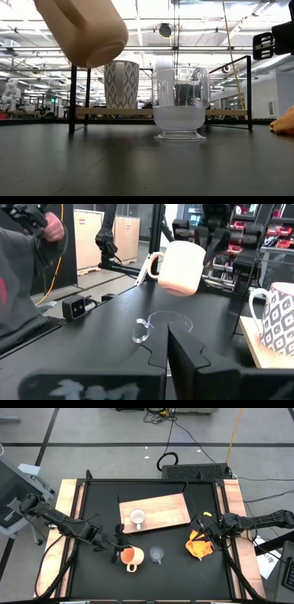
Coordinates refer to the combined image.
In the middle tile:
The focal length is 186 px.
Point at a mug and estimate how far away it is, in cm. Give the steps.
Pixel: (180, 267)
Edge pixels: (169, 292), (182, 240)
Apparent size = √((182 − 169)² + (292 − 240)²) = 54 px
Actual size ≈ 10.4 cm
Depth = focal length × actual size / apparent size = 186 × 10.4 / 54 = 35.8 cm
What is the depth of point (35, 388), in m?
0.04
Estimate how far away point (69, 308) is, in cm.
41.5
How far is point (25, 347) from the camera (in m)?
0.33
